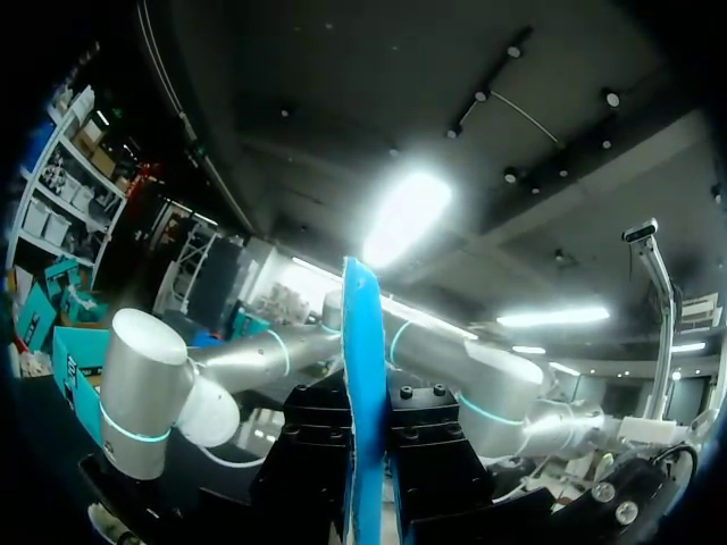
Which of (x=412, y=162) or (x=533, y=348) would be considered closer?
(x=412, y=162)

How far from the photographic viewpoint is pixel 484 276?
4221 millimetres

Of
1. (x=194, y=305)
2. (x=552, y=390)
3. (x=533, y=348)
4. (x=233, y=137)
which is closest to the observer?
(x=194, y=305)

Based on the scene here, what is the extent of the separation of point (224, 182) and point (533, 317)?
618.4 cm

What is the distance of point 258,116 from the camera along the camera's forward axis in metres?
2.554

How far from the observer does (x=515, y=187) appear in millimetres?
2221

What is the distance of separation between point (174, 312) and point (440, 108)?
110.27 inches

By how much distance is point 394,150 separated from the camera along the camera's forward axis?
2.533 meters

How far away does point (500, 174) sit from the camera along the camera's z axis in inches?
85.14

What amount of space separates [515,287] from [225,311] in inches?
181.06

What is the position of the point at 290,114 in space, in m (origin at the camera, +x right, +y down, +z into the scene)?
(-1.037, -2.137, 2.422)

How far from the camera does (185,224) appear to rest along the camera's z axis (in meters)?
3.513

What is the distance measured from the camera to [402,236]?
2930mm

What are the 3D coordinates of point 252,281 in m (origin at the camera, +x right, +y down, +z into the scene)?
(-3.203, 0.024, 5.975)

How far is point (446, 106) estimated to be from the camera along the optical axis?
5.557ft

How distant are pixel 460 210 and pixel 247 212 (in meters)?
4.446

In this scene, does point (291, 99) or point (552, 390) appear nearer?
point (291, 99)
